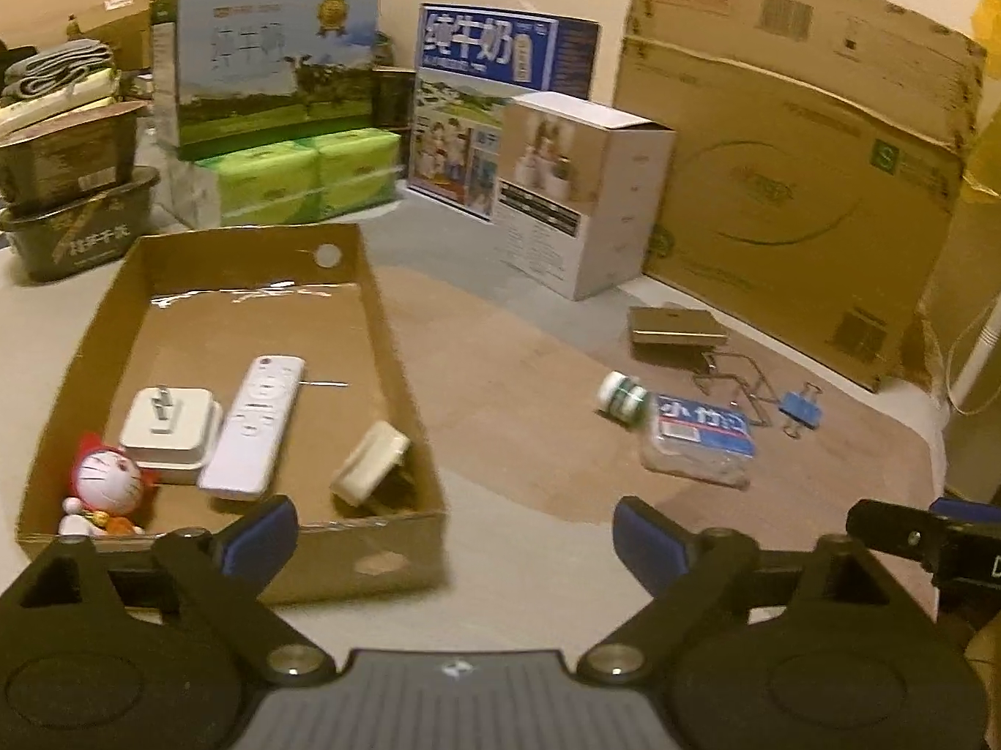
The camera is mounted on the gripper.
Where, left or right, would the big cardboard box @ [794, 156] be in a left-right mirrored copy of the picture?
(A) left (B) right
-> (A)
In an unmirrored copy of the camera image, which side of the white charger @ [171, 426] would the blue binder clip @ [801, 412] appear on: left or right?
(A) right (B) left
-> (A)
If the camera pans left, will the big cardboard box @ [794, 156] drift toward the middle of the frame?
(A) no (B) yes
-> (A)
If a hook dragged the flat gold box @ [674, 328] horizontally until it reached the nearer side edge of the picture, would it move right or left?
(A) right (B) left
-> (A)
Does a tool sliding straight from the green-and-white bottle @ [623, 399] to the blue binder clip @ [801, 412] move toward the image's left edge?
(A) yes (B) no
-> (B)
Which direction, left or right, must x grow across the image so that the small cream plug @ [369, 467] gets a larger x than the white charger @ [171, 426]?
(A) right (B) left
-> (A)
